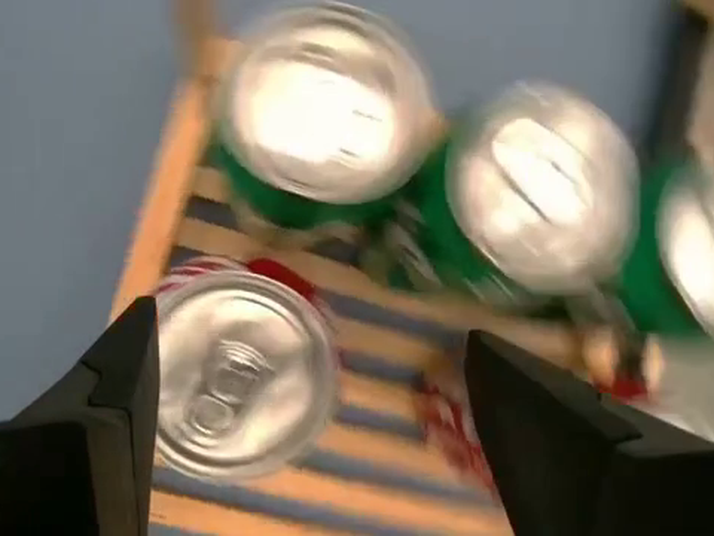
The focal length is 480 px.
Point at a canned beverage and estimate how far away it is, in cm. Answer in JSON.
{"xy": [323, 106], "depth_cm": 12.1}
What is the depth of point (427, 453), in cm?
24.6
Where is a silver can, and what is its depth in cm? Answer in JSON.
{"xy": [542, 164], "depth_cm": 12.5}
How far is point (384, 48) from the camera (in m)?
0.124
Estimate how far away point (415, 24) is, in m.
0.264
